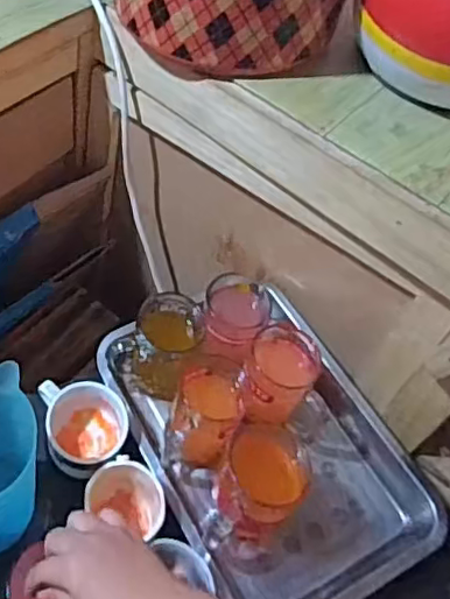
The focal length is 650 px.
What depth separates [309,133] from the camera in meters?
0.676

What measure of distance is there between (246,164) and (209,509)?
376 mm

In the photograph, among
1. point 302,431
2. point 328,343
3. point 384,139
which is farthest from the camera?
point 328,343

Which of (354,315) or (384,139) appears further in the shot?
(354,315)

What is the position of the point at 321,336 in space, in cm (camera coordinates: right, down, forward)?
(11.5, 3.8, 88.8)

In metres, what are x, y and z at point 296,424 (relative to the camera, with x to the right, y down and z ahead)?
(0.072, 0.129, 0.787)

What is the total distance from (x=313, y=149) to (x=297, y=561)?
41.5 centimetres

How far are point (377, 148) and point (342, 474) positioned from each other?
365 millimetres

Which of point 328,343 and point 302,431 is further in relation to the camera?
point 328,343

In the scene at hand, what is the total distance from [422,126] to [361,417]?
0.339 metres

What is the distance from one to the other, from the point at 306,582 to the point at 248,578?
0.183 ft

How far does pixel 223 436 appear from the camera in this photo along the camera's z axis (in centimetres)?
71.4

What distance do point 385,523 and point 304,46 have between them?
51.7 centimetres

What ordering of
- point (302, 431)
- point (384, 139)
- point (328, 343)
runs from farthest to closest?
point (328, 343), point (302, 431), point (384, 139)

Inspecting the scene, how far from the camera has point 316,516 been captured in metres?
0.787

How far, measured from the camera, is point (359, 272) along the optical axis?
0.778 metres

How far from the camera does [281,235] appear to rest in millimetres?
819

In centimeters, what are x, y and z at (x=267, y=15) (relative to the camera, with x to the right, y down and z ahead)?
(4.5, -28.7, 63.7)

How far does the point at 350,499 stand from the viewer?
800 millimetres

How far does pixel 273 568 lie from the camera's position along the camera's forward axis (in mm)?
738

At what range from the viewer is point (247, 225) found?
850 millimetres

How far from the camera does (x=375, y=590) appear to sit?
0.730 m

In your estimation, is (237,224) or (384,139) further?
(237,224)
